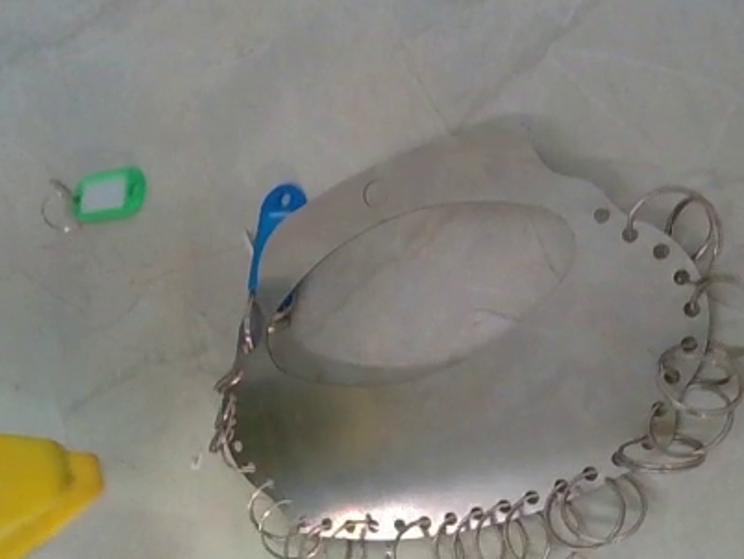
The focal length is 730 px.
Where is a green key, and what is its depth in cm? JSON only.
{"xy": [106, 193], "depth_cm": 33.3}
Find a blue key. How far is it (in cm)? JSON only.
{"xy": [278, 217], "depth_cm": 28.0}
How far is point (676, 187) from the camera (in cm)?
20.4
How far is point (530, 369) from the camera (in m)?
0.223
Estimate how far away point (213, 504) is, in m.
0.289
